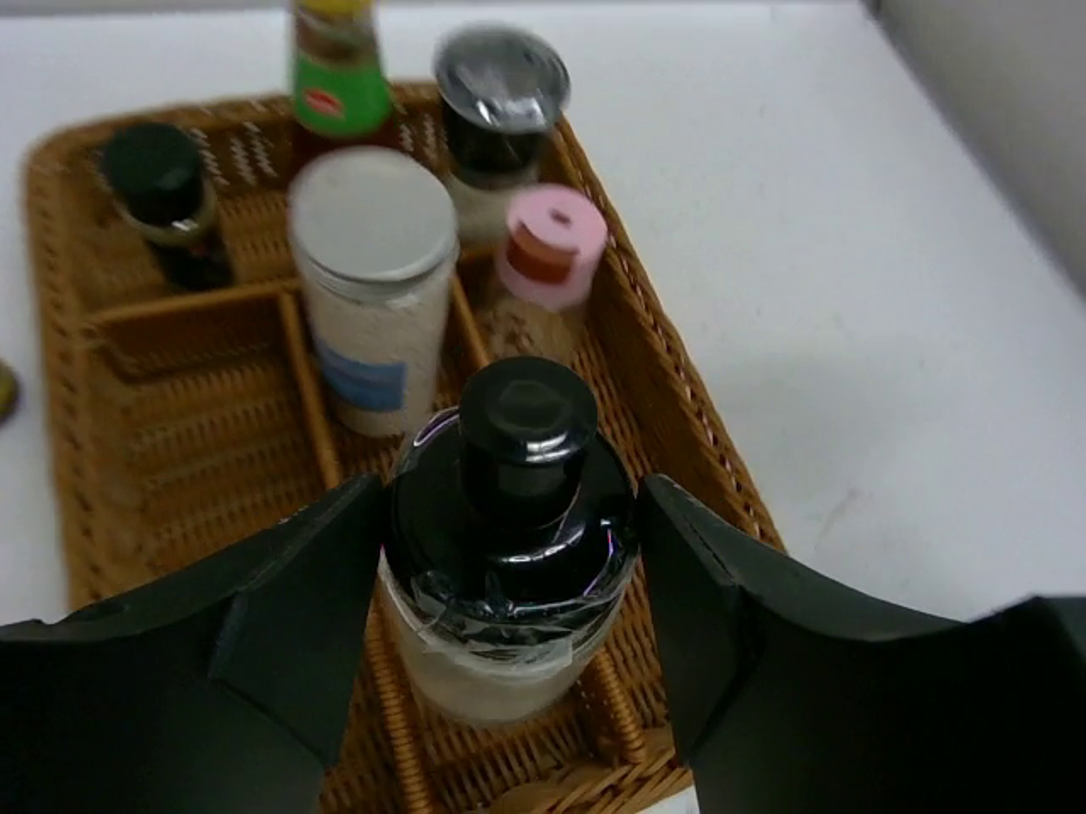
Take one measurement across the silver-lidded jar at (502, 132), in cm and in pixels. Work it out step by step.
True span ≈ 5.0 cm
Opposite edges: (447, 138), (551, 127)
Span in pixels = √((551 − 447)² + (138 − 127)²) = 105 px
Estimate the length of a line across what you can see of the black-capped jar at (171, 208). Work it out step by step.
True span ≈ 3.8 cm
Opposite edges: (134, 226), (212, 189)
Span in pixels = √((212 − 134)² + (226 − 189)²) = 86 px
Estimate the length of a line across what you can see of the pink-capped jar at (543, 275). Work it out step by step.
True span ≈ 4.6 cm
Opposite edges: (496, 263), (590, 288)
Span in pixels = √((590 − 496)² + (288 − 263)²) = 97 px
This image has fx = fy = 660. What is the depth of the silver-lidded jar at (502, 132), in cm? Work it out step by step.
Depth = focal length × true span ÷ span in pixels = 660 × 5.0 ÷ 105 = 31.4 cm
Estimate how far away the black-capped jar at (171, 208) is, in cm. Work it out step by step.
Depth = focal length × true span ÷ span in pixels = 660 × 3.8 ÷ 86 = 29.2 cm
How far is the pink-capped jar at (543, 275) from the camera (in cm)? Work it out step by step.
Depth = focal length × true span ÷ span in pixels = 660 × 4.6 ÷ 97 = 31.3 cm
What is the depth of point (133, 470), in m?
0.32
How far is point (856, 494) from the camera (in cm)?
40.7
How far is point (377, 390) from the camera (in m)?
0.30
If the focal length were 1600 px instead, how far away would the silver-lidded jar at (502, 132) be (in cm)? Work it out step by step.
Depth = focal length × true span ÷ span in pixels = 1600 × 5.0 ÷ 105 = 76.2 cm
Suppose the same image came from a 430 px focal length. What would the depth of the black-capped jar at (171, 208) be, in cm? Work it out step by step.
Depth = focal length × true span ÷ span in pixels = 430 × 3.8 ÷ 86 = 19.0 cm
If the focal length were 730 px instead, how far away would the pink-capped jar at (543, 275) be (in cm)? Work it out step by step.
Depth = focal length × true span ÷ span in pixels = 730 × 4.6 ÷ 97 = 34.6 cm
